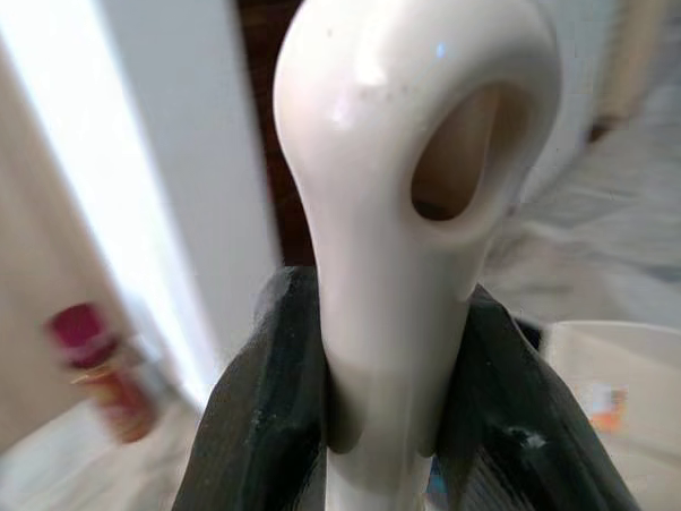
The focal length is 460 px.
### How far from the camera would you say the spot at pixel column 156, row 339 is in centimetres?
~98 centimetres

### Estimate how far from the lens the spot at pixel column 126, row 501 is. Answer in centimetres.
~86 centimetres

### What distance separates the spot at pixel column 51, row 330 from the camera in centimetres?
~83 centimetres

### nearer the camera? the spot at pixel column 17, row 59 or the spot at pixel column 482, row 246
the spot at pixel column 482, row 246

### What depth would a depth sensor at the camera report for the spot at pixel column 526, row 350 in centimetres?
~7 centimetres

